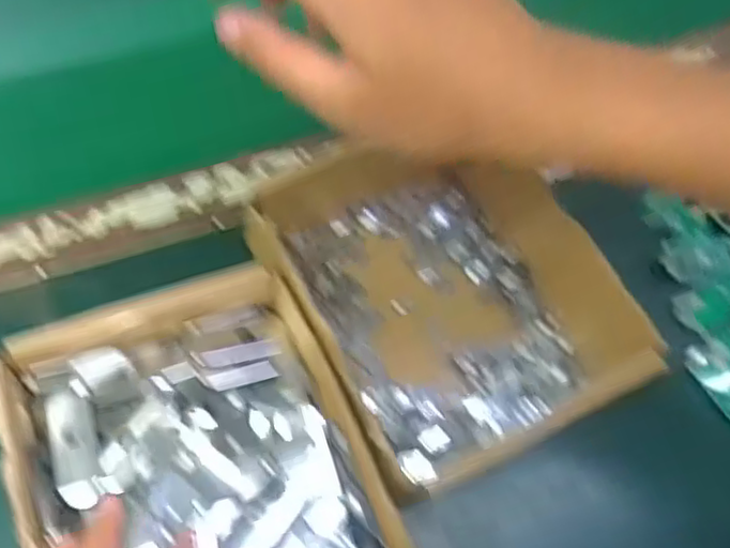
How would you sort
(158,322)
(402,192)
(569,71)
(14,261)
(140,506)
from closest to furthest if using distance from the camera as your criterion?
1. (569,71)
2. (140,506)
3. (158,322)
4. (14,261)
5. (402,192)

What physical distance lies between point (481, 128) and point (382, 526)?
0.167 m

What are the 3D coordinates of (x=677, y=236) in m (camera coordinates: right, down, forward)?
(0.171, -0.019, 0.440)

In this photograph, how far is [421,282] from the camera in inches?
15.97

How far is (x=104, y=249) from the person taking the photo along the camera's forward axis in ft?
1.275

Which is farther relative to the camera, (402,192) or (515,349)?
(402,192)

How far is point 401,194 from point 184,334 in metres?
0.161

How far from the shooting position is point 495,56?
26.0 cm

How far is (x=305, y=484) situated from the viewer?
0.321 metres

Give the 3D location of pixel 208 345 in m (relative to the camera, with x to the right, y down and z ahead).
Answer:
(-0.076, 0.035, 0.341)

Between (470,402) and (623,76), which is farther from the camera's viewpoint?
(470,402)

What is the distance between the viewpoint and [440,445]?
0.356m

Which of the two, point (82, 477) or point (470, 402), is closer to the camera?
point (82, 477)

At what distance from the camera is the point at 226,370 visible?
0.339 m

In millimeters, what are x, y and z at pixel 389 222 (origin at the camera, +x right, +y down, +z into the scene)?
(11, -28, 424)

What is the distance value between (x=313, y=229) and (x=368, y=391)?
9.9 centimetres

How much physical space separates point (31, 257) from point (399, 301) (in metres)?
0.202

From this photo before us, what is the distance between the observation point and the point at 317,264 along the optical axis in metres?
0.401

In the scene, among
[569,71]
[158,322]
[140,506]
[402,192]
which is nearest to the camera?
[569,71]

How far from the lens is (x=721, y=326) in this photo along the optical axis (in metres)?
0.427

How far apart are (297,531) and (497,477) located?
0.345ft

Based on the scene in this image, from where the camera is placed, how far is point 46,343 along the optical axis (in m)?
0.312

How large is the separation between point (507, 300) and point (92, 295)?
22.2 centimetres
